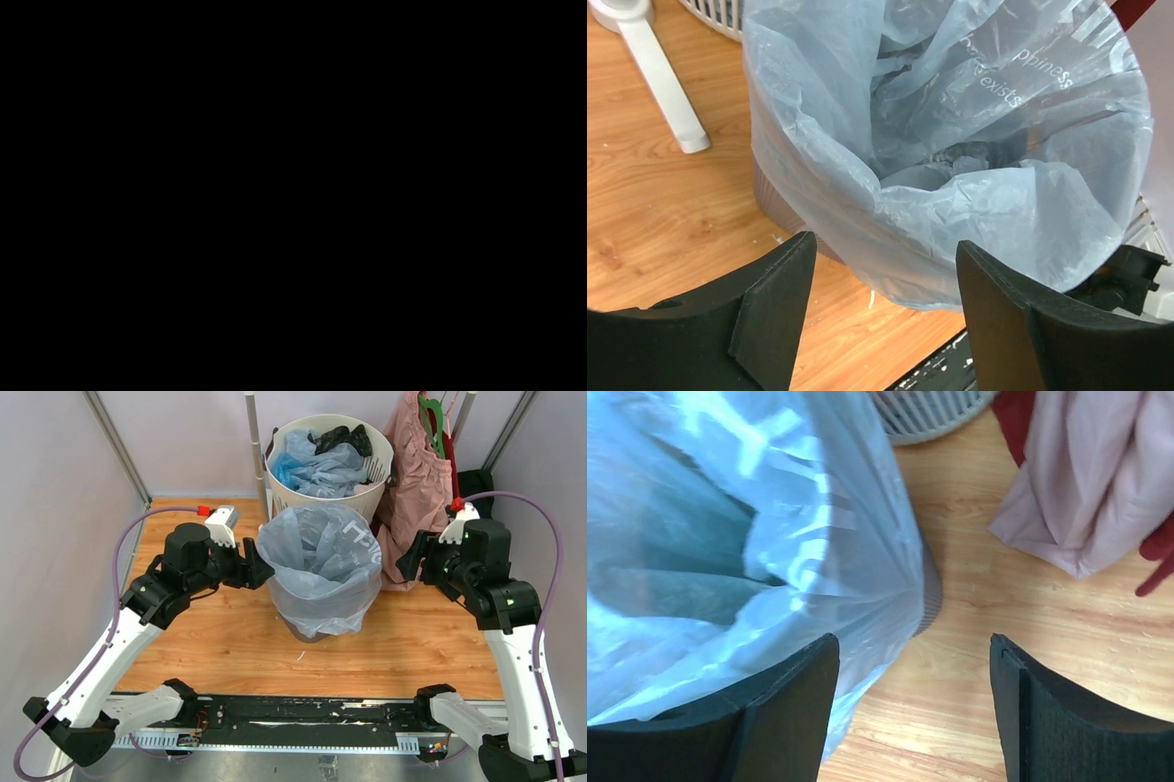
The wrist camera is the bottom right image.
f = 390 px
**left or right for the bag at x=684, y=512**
left

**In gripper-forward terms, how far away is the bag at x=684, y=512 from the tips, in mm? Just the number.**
172

